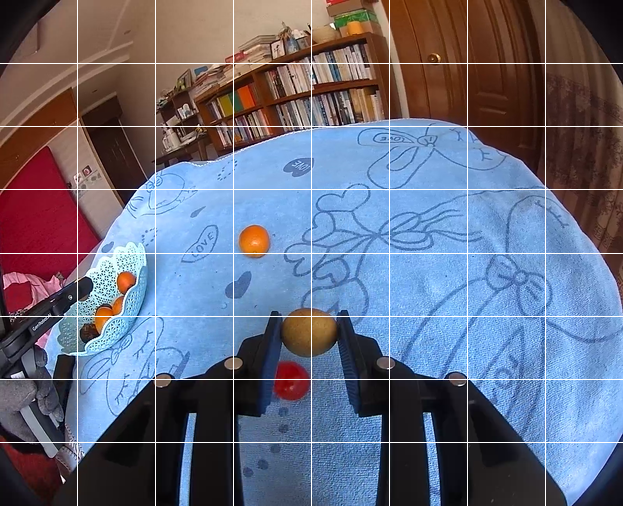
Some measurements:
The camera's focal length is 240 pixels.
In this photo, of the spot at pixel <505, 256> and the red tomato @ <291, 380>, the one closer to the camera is the red tomato @ <291, 380>.
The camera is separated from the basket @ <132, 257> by 324 mm.
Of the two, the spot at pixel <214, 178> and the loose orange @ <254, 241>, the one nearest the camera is the loose orange @ <254, 241>.
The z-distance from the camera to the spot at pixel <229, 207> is 389 mm.
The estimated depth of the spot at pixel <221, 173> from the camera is 535 mm.
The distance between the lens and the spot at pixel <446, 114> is 1002 mm.
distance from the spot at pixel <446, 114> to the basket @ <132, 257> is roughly 1487 mm
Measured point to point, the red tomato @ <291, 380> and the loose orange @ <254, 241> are 167 mm apart.
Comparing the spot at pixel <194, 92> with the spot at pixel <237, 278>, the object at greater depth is the spot at pixel <194, 92>.
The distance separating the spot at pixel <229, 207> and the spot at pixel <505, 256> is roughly 399 mm.
